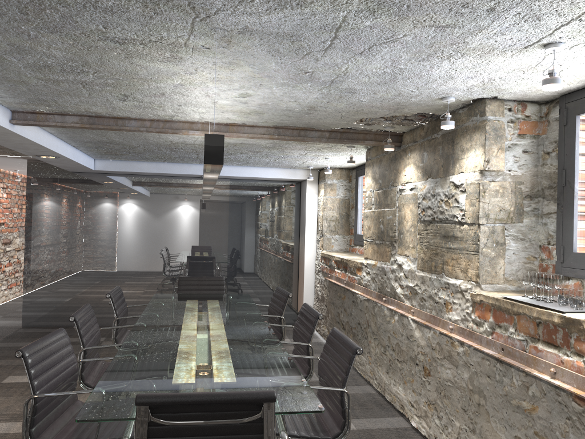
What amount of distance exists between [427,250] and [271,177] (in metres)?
3.49

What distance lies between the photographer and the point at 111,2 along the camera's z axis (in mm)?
1710

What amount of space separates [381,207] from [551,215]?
1708mm

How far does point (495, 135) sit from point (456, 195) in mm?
430

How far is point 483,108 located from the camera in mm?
2832

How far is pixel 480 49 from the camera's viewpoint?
81.4 inches

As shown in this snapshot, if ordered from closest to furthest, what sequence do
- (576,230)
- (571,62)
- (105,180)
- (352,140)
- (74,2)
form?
(74,2)
(571,62)
(576,230)
(352,140)
(105,180)

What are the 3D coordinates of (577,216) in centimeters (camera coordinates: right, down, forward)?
(147, -1, 262)

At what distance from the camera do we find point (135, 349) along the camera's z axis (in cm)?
276

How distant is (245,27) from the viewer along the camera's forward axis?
1.90 meters

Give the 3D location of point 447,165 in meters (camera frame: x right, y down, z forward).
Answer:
(0.98, -0.34, 3.23)

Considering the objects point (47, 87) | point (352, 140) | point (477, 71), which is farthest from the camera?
point (352, 140)

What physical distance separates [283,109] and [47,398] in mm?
2082

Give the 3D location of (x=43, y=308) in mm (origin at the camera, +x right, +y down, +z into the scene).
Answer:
(-3219, 1147, 6540)

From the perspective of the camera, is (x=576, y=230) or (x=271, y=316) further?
(x=271, y=316)

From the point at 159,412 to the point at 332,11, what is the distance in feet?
4.93

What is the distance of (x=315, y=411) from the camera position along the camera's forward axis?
1929 mm

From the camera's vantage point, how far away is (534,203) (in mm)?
2876

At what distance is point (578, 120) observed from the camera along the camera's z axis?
2.62m

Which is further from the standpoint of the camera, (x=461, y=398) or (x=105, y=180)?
(x=105, y=180)

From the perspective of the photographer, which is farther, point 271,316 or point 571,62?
point 271,316

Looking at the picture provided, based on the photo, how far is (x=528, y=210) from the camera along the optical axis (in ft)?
9.45

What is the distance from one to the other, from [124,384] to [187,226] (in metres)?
4.79
